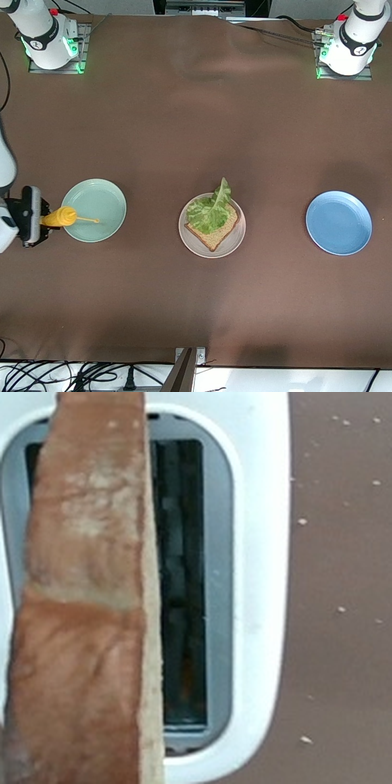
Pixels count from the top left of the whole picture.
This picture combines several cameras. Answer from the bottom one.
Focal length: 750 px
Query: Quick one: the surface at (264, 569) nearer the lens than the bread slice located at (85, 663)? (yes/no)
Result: No.
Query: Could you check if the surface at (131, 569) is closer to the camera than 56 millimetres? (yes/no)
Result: No.
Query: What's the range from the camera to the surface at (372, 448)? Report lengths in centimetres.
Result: Close to 43.3 centimetres.
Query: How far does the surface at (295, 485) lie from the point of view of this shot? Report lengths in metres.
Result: Approximately 0.443 metres.
